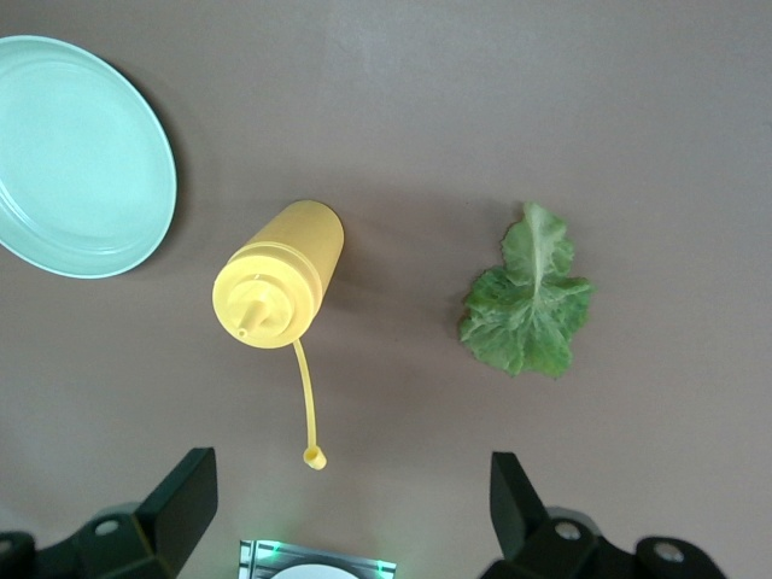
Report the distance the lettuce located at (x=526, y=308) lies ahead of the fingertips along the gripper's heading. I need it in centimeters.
26.4 centimeters
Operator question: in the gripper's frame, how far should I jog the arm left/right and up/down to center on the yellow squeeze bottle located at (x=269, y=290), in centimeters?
left: 5.6 centimeters; up: 4.8 centimeters
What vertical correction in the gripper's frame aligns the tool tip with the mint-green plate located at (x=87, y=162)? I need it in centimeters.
up: 14.5 centimeters
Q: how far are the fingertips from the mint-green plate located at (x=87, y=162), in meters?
0.397 meters
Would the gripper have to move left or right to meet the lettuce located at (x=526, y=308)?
right
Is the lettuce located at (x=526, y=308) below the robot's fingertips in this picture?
no
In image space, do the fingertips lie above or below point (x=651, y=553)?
above
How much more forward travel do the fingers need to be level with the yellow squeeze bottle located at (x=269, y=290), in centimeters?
10.9 centimeters
